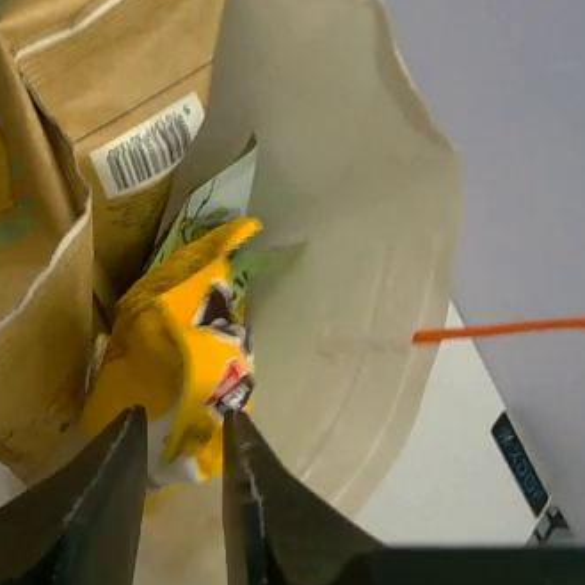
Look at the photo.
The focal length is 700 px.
> What lateral correction lines the TCP up with the brown pack at (125, 70)? I need it in m. Reply in plain English.
It comes to 0.022 m to the left.
> How far forward along the approach axis does the brown pack at (125, 70) sit relative to the gripper's fingertips? I need it in m. Reply in plain English.
Approximately 0.123 m.
